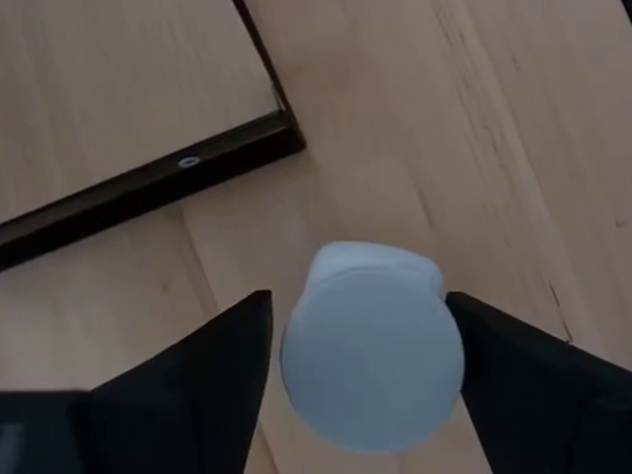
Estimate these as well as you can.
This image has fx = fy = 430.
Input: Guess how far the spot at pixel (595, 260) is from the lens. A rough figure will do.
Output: 7 inches
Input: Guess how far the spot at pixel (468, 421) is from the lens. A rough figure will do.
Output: 7 inches
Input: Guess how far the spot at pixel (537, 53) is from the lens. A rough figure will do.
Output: 7 inches
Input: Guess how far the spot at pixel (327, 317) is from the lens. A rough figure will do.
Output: 4 inches
